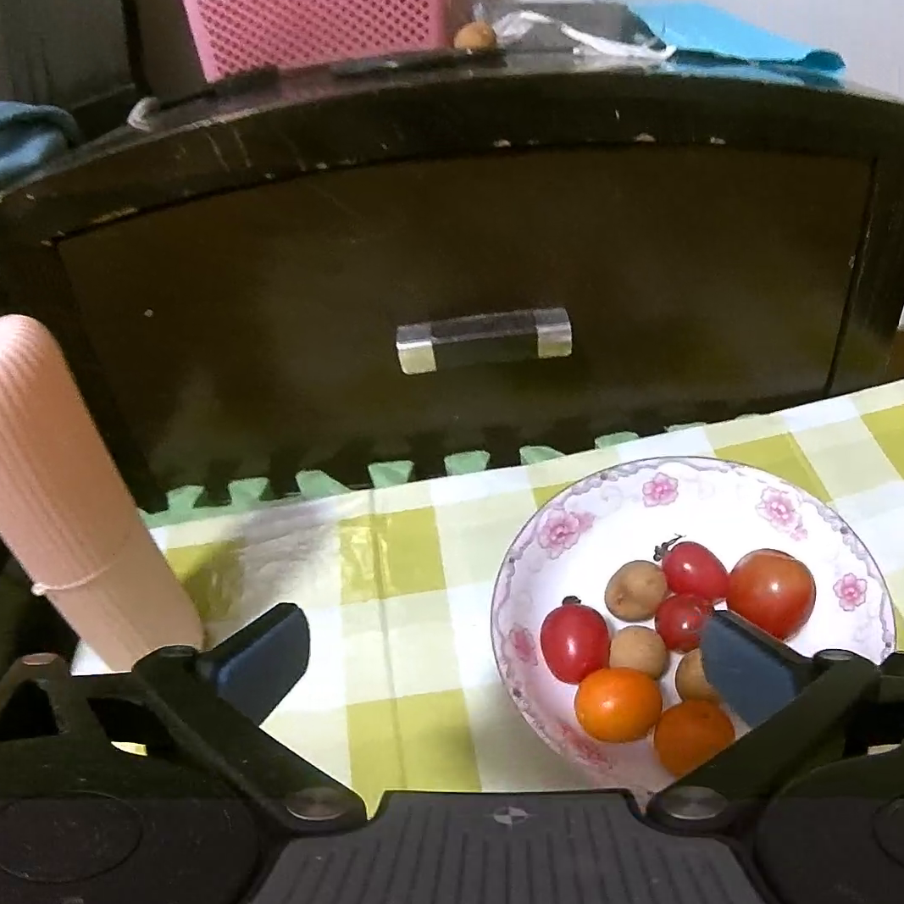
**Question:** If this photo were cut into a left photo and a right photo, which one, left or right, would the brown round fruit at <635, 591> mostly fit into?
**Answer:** right

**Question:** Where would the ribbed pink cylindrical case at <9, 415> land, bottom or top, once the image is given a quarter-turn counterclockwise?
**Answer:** bottom

